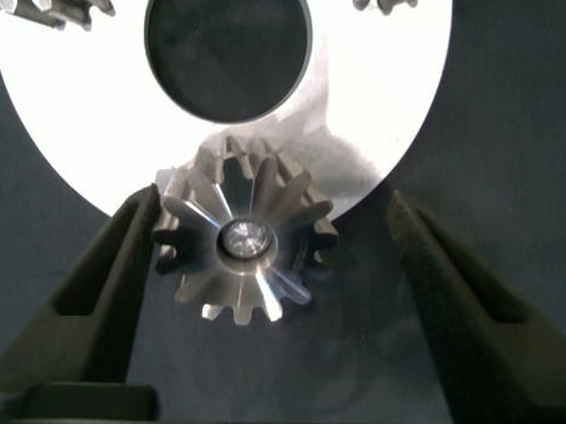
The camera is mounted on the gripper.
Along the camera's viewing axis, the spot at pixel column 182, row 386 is 0.17 metres out.
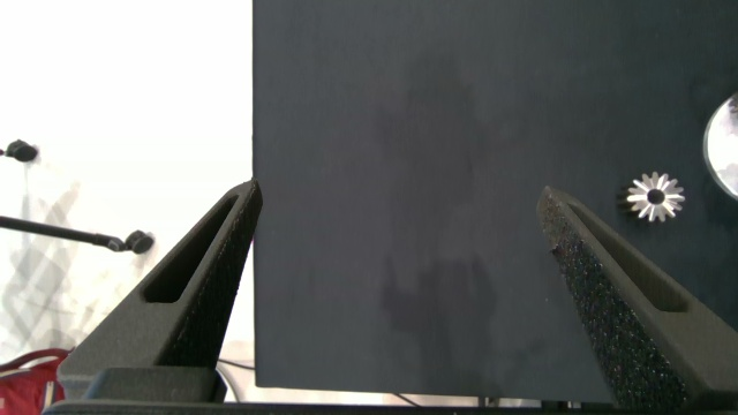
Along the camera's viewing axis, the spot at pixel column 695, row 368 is 0.07 metres out.
